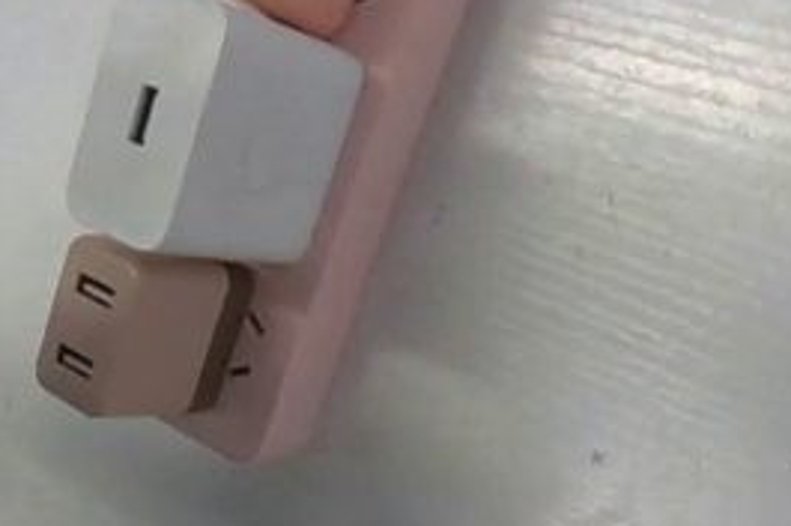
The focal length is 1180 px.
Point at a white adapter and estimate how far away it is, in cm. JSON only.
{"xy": [210, 121], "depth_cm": 24.4}
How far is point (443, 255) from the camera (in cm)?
30.4
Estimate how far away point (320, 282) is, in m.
0.29
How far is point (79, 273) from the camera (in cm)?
27.5
